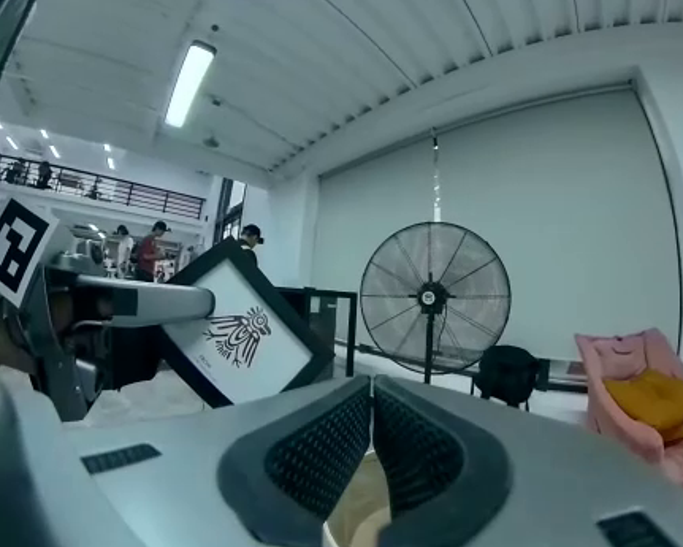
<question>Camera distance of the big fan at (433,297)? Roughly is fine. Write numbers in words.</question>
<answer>One hundred fifteen centimetres</answer>
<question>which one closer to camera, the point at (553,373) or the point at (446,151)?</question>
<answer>The point at (553,373)</answer>
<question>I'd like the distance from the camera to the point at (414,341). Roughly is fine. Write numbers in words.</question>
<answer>One hundred twenty-five centimetres</answer>
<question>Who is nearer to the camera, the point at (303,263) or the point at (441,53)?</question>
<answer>The point at (441,53)</answer>
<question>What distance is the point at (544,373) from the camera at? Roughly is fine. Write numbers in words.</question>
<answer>One hundred twenty centimetres</answer>
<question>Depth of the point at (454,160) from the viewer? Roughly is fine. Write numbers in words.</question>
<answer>One hundred seventy-eight centimetres</answer>
